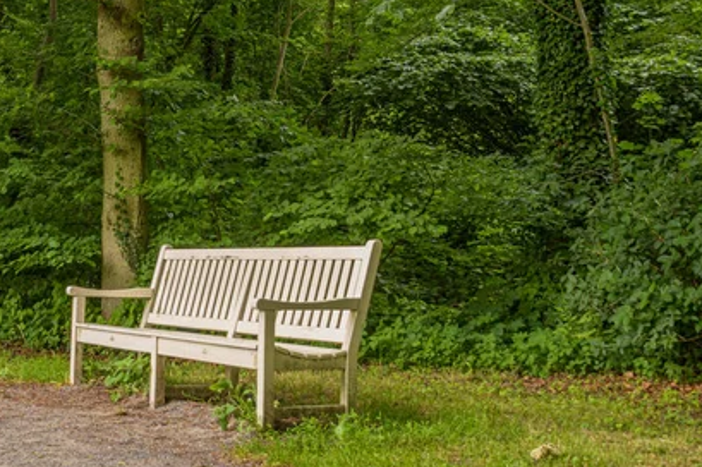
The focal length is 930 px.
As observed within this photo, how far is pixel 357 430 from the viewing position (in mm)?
5552

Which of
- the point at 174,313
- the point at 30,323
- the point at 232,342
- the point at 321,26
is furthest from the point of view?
the point at 321,26

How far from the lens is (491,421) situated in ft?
20.1

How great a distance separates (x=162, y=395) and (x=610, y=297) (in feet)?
13.8

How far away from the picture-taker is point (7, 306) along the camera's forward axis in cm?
1184

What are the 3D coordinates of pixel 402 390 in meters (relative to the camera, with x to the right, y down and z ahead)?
(0.42, 1.28, 7.59)

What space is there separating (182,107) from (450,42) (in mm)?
7847

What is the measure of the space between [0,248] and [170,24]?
400 cm

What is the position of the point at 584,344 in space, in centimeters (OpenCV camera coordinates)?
(223, 106, 904)

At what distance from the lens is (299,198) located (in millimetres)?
10419

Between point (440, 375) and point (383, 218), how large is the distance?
1.78m

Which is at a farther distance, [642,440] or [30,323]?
[30,323]

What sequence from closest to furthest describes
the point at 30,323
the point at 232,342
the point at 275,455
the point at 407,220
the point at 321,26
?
the point at 275,455 < the point at 232,342 < the point at 407,220 < the point at 30,323 < the point at 321,26

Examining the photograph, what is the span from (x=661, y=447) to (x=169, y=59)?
365 inches

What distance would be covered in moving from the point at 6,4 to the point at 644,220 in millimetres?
15461

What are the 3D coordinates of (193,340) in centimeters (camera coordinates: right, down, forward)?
(-108, 73, 626)

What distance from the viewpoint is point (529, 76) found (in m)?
18.2

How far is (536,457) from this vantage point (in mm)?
4881

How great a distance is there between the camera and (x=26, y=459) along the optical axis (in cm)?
500

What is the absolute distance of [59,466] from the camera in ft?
15.9

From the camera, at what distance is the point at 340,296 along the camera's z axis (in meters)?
6.30

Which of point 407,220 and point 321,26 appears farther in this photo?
point 321,26
